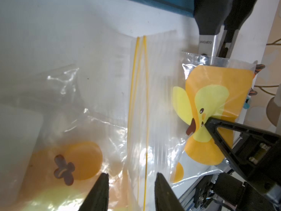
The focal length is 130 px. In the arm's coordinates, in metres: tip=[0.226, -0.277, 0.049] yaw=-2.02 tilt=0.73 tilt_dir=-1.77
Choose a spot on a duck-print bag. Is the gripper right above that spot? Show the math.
Duck-print bag: pixel (207, 87)
Where the gripper would land: (110, 157)
Gap right in the picture ≈ 0.129 m
Gap up in the picture ≈ 0.049 m
Picture right, in the arm's axes = (cos(yaw), sin(yaw)) = (cos(-2.02), sin(-2.02)) = (-0.434, -0.901)
Picture up, in the arm's axes = (-sin(yaw), cos(yaw)) = (0.901, -0.434)
Move = gap right * picture right + gap up * picture up = 0.129 * (-0.434, -0.901) + 0.049 * (0.901, -0.434) = (-0.012, -0.137) m
New position = tip + move = (0.226, -0.277) + (-0.012, -0.137) = (0.214, -0.414) m
Length of the move = sqrt((-0.012)^2 + (-0.137)^2) = 0.138 m
Lined up (within 0.02 m)? 0.138 >= 0.02, so no
